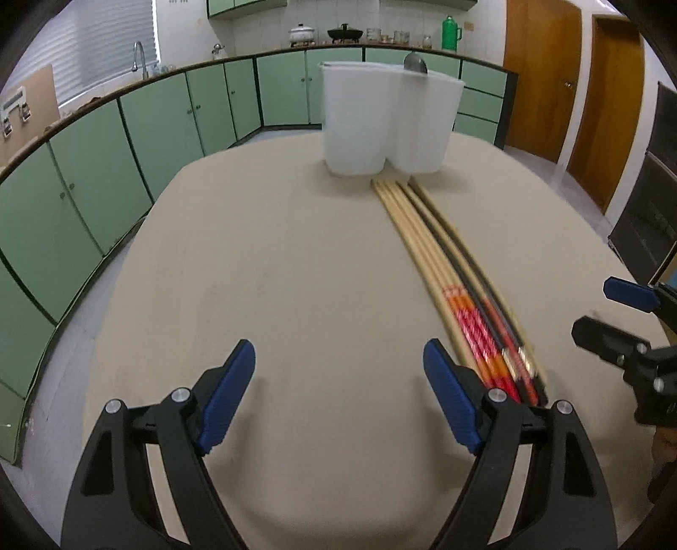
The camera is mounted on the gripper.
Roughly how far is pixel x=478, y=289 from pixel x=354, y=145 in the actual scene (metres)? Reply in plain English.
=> About 0.18 meters, straight-line.
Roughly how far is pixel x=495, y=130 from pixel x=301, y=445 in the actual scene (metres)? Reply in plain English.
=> About 2.29 meters, straight-line.
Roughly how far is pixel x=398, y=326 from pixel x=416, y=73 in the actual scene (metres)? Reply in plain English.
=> About 0.22 meters, straight-line.
